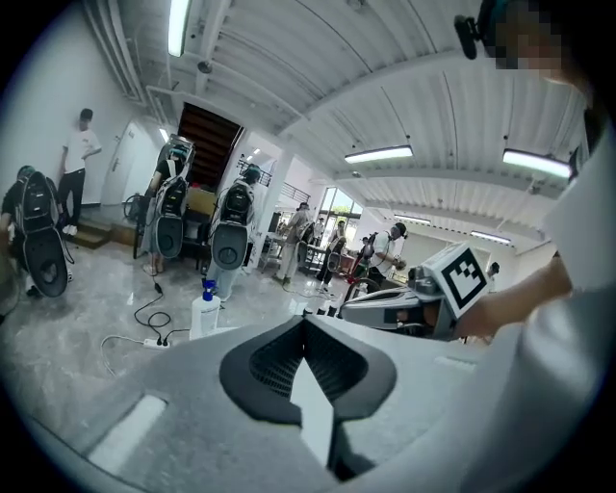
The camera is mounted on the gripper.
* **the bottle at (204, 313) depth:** 35.5 cm
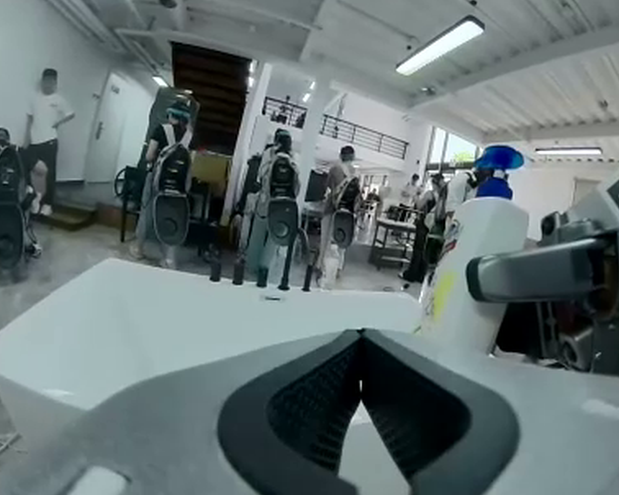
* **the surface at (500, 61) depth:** 167.5 cm
